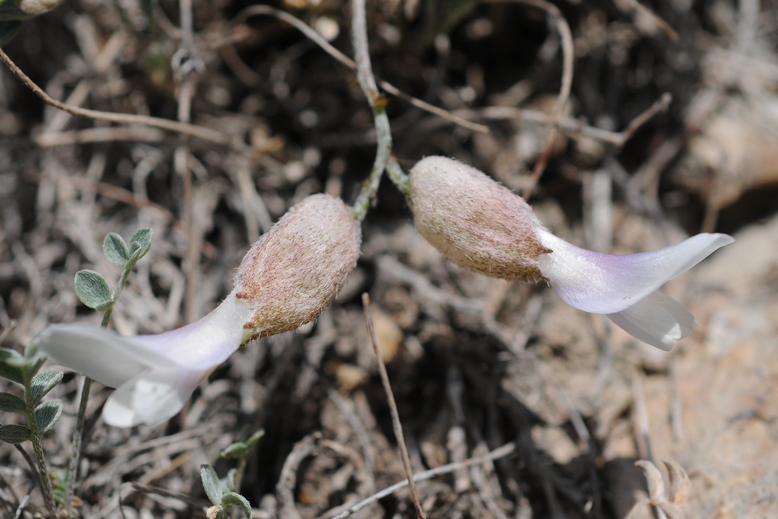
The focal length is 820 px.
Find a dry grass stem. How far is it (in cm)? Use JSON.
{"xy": [349, 61], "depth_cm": 7.2}
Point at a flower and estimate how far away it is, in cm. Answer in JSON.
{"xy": [548, 257], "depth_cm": 6.0}
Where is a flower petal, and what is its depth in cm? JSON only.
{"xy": [618, 270], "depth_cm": 5.7}
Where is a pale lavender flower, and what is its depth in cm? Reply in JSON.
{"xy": [238, 318], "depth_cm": 5.7}
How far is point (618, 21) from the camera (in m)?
0.090
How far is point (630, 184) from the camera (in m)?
0.087
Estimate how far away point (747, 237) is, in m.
0.088
